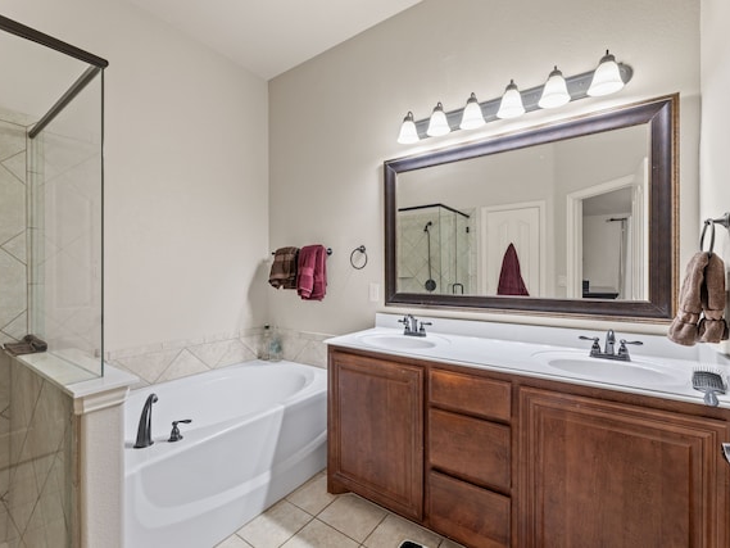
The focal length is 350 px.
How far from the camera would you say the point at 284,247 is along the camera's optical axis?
286 cm

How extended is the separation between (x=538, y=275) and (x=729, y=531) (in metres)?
1.09

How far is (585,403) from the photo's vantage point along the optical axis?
3.81ft

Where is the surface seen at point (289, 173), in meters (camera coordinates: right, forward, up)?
(-0.60, 2.81, 0.80)

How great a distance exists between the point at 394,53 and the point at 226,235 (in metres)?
1.72

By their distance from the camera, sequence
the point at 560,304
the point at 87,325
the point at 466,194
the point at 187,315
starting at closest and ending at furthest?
1. the point at 87,325
2. the point at 560,304
3. the point at 466,194
4. the point at 187,315

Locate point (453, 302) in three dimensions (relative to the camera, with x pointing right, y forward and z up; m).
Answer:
(0.52, 2.03, -0.16)

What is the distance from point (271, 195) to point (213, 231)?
59 centimetres

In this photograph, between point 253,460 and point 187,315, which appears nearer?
point 253,460

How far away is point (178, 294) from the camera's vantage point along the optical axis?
2.39 m

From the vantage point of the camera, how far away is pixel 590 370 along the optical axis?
145cm

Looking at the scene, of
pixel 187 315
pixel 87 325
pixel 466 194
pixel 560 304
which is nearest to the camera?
pixel 87 325

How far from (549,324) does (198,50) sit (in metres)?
2.84

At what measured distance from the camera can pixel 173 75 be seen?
2.34m

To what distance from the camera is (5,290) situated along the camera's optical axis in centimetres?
172

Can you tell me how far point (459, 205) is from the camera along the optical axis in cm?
204

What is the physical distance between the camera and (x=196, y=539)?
5.15 ft

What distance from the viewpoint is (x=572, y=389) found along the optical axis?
118cm

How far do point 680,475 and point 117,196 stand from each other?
2.82 metres

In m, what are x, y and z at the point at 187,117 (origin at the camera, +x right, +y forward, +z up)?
(-1.19, 2.42, 1.06)

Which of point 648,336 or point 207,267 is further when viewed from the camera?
point 207,267

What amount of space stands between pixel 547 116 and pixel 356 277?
1.46 meters
